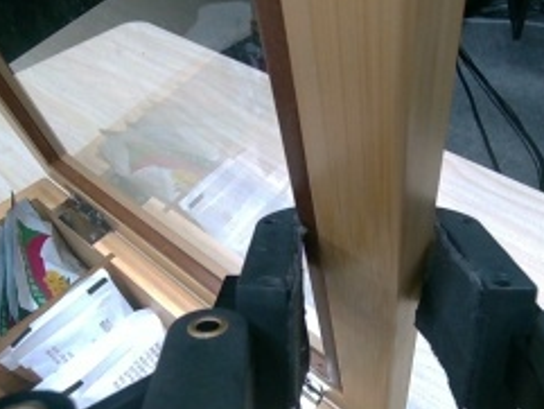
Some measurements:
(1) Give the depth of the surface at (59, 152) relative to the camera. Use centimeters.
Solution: approximately 28 centimeters
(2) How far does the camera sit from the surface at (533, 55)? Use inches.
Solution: approximately 62 inches
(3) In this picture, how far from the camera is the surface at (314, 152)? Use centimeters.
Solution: approximately 8 centimeters
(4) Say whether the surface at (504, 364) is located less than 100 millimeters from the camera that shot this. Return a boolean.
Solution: true
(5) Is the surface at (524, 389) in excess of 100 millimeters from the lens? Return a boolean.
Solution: false
